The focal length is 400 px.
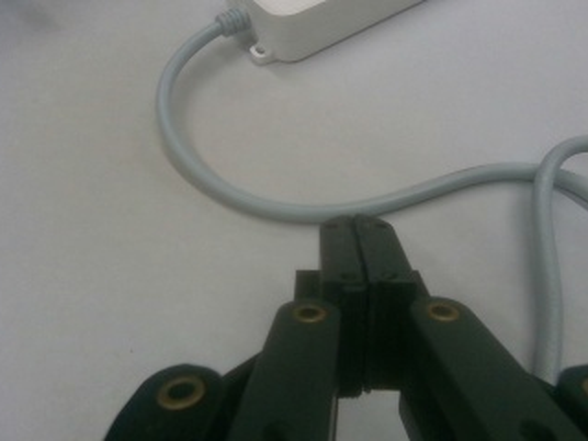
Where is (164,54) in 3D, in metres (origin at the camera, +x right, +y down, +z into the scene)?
(-0.075, -0.096, 0.235)

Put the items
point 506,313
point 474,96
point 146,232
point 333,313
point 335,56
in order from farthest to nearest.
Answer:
point 335,56, point 474,96, point 146,232, point 506,313, point 333,313

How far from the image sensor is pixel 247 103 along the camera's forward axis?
0.682 feet

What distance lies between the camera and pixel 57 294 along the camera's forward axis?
0.527 ft

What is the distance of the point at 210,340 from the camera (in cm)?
14.6

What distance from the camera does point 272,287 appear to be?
6.07 inches

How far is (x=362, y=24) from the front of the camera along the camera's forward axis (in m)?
0.226

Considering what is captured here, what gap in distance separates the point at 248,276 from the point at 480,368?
4.35 inches

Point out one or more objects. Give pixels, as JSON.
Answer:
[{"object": "grey cable", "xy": [204, 173]}]

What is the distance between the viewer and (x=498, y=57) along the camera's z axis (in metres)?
0.212

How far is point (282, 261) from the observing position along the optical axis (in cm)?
16.0

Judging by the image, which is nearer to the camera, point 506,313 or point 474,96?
point 506,313

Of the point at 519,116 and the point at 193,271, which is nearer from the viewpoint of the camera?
the point at 193,271

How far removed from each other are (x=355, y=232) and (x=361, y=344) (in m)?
0.034

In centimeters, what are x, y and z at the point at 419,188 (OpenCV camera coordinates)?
(5.3, -1.4, 16.6)

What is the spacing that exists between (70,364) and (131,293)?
3.1 centimetres

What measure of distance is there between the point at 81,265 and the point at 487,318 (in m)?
0.159

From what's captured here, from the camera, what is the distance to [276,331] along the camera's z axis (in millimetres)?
68
